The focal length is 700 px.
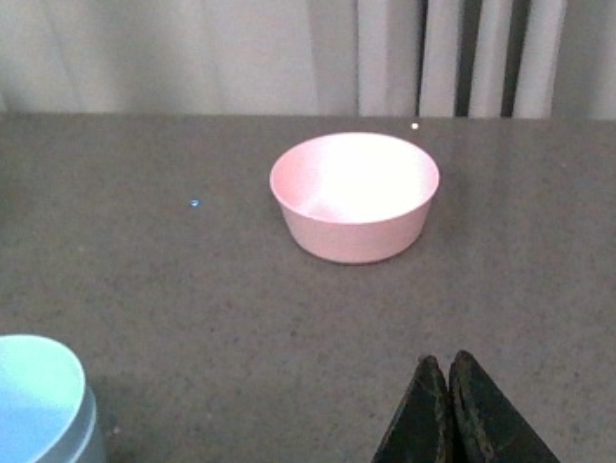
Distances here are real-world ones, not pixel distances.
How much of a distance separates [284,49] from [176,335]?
0.320 meters

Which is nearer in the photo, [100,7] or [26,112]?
[100,7]

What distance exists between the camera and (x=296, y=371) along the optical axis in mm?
405

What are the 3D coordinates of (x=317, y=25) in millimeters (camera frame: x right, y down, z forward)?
(9, -187, 627)

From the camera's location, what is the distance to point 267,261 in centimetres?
49.1

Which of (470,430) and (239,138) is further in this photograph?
(239,138)

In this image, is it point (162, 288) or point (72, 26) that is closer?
point (162, 288)

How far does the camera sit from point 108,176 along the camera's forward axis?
1.978 ft

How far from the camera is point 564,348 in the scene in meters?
0.401

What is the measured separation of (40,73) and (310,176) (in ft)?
1.091

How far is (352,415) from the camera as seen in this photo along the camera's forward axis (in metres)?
0.376

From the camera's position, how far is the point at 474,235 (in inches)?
19.67

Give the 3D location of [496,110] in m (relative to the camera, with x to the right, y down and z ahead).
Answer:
(0.185, -0.119, 0.661)

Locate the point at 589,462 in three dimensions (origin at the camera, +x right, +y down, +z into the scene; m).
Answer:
(0.142, 0.117, 0.337)

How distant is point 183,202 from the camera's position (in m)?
0.563

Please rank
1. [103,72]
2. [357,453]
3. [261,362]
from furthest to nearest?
[103,72] > [261,362] > [357,453]

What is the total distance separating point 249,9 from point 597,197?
0.347m

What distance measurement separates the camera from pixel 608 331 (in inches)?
16.12

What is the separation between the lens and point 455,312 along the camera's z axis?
434mm

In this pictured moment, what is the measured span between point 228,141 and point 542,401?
14.88 inches

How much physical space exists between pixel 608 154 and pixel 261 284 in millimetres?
333

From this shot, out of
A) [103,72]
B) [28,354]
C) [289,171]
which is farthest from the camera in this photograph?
[103,72]

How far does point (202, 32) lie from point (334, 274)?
0.309 meters
